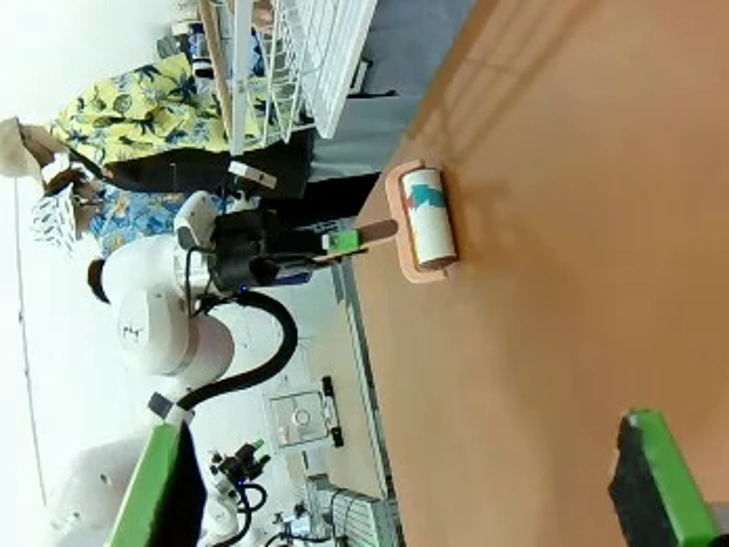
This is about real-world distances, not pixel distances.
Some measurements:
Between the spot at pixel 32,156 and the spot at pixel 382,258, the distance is 1254 mm.
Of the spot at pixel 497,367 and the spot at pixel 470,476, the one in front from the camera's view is the spot at pixel 497,367.
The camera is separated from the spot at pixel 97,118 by 1942 mm.
